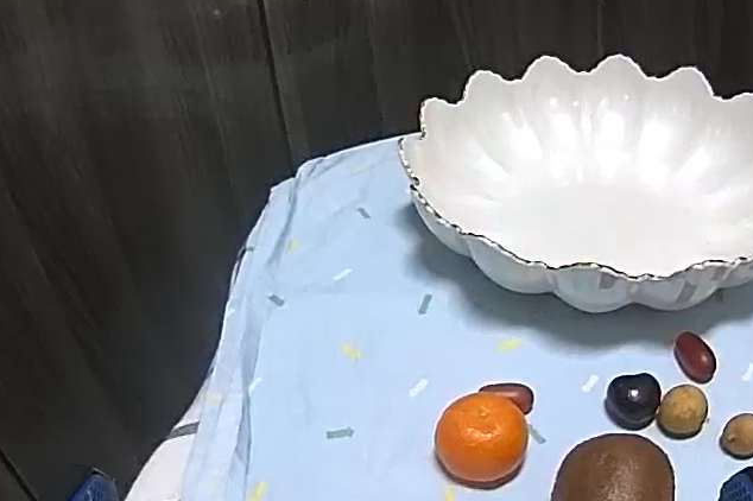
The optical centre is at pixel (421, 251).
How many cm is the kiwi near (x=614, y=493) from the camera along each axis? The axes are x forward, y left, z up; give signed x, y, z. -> (28.7, -8.2, -9.6)
